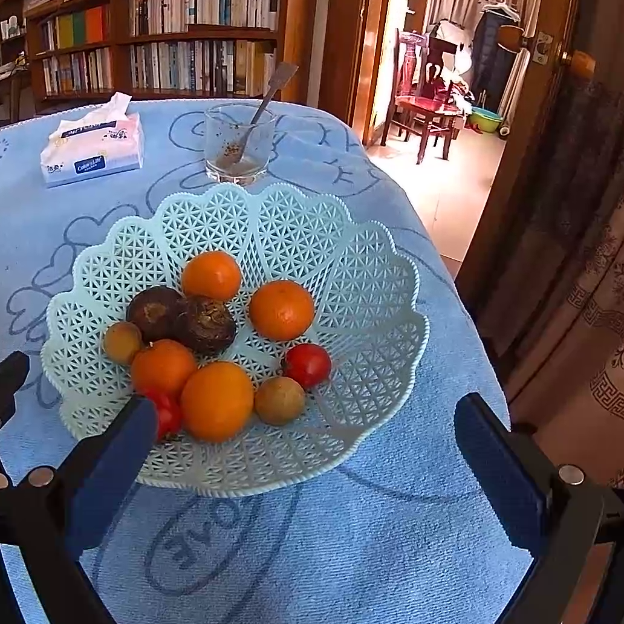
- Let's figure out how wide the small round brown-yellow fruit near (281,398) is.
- Somewhere near 1.0 inches.
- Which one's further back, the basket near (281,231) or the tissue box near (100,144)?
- It's the tissue box.
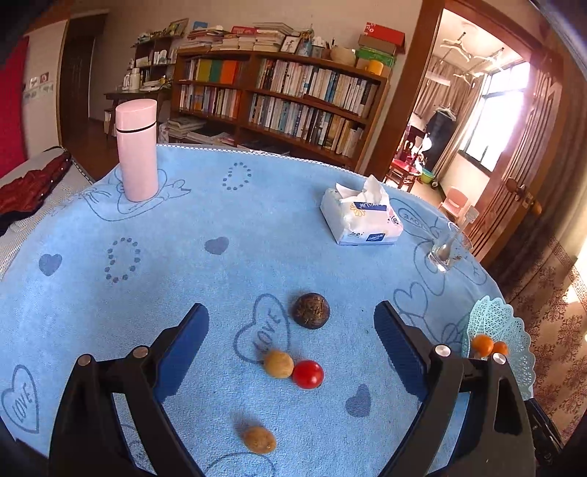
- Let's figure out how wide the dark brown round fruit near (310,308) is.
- Somewhere near 1.6 inches.
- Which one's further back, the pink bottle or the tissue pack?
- It's the tissue pack.
